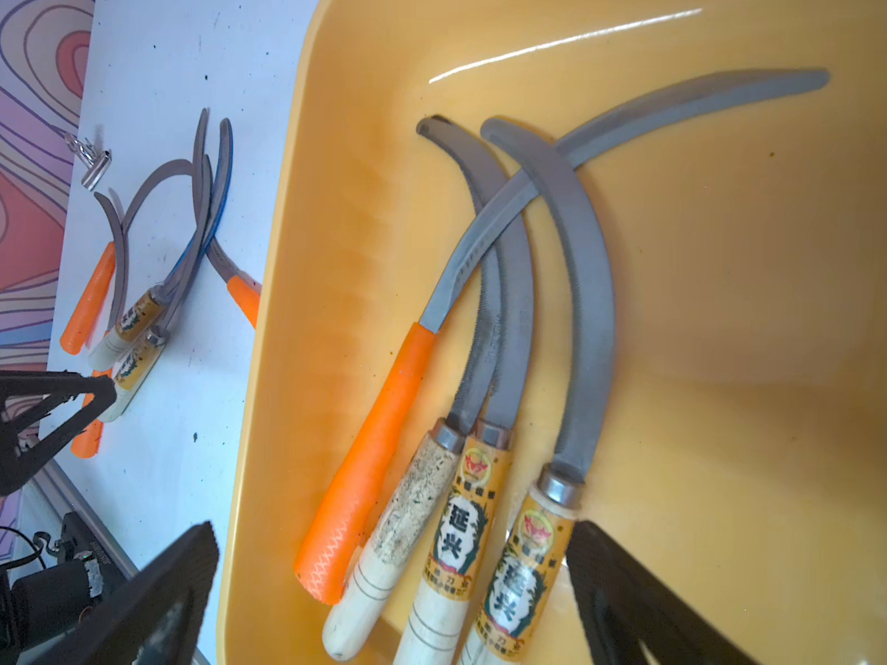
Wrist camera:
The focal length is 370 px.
Panning which way, left or right, would be a mistake if you want the tray at pixel <745, 357> centred in the shot?
Answer:
left
With pixel columns counted from the left edge, is the tray at pixel <745, 357>'s column minus the centre column negative or positive?
Answer:
positive
